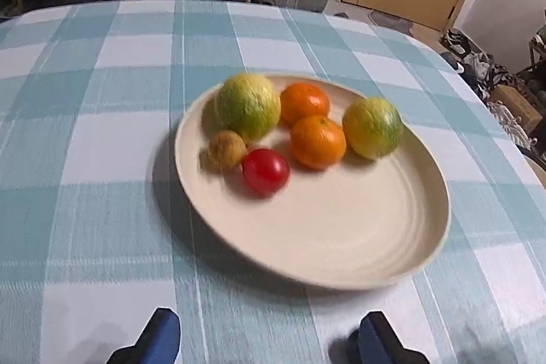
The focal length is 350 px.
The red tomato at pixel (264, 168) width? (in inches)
It measures about 1.3 in.
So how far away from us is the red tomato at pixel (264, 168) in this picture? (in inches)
Approximately 9.4 in.
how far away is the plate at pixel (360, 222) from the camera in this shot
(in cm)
The camera is 26.4 cm from the plate at pixel (360, 222).
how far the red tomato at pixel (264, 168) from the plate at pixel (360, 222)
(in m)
I get 0.085 m.
